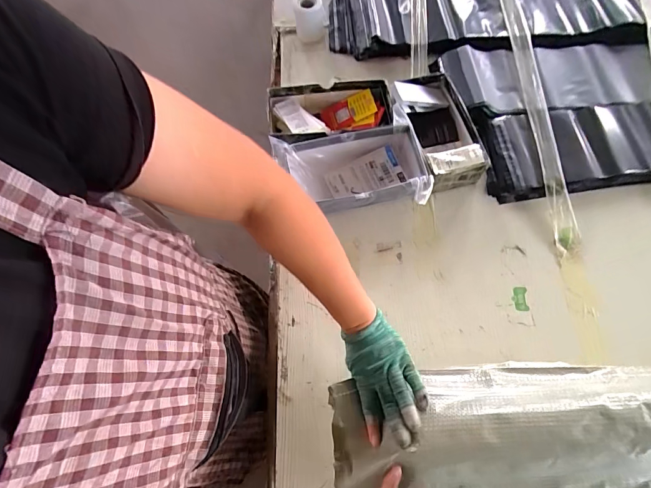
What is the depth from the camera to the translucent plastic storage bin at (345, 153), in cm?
61.6
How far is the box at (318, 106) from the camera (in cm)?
64.9
